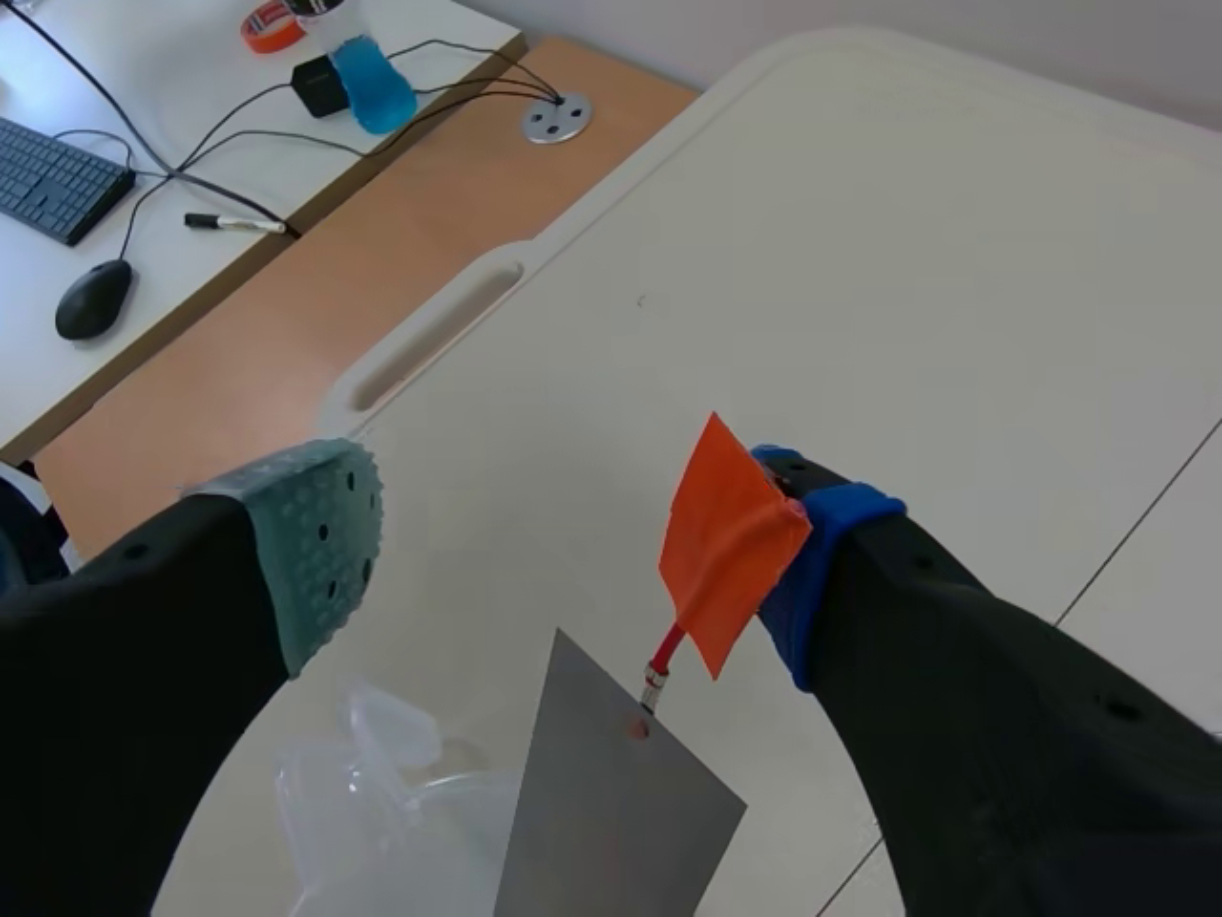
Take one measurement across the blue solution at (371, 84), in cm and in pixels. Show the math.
Real span ~ 5.9 cm
Endpoints: (350, 99), (396, 68)
Span in the image = sqrt((396 - 350)**2 + (99 - 68)**2) = 55 px
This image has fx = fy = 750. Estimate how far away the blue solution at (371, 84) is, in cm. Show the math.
Distance from the camera = focal length * real span / span in the image = 750 * 5.9 / 55 = 80.5 cm
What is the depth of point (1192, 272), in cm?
27.8
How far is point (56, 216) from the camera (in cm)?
85.8
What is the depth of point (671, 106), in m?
0.730
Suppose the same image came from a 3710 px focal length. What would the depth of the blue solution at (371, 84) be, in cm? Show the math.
Distance from the camera = focal length * real span / span in the image = 3710 * 5.9 / 55 = 398.0 cm
